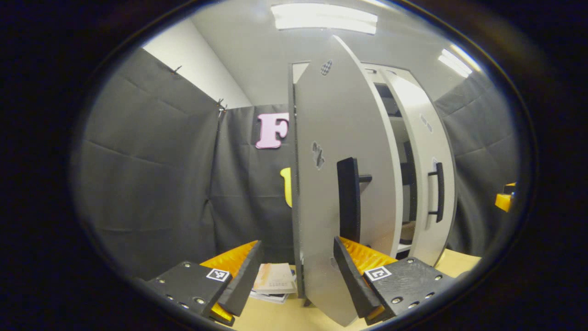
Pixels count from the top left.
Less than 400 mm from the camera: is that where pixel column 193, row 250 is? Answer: nope
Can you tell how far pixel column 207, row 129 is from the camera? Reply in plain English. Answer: I'd say 974 mm.
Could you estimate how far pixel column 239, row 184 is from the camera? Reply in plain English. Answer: It's 970 mm away.
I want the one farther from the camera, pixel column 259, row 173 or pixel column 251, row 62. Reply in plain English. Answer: That would be pixel column 251, row 62.
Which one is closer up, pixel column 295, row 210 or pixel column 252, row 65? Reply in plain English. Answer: Pretty sure it's pixel column 295, row 210.
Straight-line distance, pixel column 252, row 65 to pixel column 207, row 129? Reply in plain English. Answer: Looks like 2091 mm.
